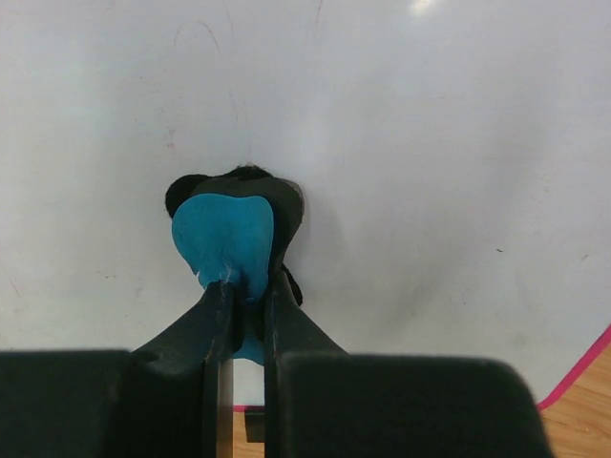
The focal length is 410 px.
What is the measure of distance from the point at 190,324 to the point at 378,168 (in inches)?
3.42

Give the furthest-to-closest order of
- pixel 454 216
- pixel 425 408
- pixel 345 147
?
1. pixel 454 216
2. pixel 345 147
3. pixel 425 408

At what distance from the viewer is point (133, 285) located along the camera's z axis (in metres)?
0.169

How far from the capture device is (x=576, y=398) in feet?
0.911

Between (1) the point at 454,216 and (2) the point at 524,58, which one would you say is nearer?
(2) the point at 524,58

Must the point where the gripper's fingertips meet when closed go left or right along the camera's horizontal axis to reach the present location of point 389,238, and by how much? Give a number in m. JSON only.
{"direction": "right", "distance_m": 0.052}

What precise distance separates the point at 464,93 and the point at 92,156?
12.4 centimetres

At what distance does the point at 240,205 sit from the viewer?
113 mm

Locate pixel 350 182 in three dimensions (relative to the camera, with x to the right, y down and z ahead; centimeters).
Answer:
(1.6, -1.7, 15.0)

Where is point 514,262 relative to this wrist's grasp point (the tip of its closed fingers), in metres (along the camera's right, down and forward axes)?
(0.110, -0.004, 0.040)

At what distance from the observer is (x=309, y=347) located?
82 millimetres

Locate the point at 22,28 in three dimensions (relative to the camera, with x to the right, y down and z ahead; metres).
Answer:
(-0.078, -0.055, 0.105)

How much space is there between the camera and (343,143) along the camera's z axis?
139 mm

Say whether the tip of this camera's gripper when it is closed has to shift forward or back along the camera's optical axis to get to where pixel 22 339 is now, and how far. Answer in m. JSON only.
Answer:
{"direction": "forward", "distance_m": 0.035}

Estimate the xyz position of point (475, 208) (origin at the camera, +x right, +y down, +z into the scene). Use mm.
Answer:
(66, -8, 165)

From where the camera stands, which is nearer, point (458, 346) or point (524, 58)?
point (524, 58)

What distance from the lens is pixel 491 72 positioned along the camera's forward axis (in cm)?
13.1

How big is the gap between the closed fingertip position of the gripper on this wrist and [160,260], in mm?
43

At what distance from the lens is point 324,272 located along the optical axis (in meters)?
0.178

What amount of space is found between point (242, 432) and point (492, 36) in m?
0.232

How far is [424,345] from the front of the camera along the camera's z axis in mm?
222

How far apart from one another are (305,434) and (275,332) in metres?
0.056

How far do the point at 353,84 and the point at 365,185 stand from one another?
0.038 meters

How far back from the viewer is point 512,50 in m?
0.128

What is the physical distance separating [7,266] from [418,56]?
0.555 ft

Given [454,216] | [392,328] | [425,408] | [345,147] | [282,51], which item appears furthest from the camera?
[392,328]

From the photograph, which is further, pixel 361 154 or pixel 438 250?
pixel 438 250
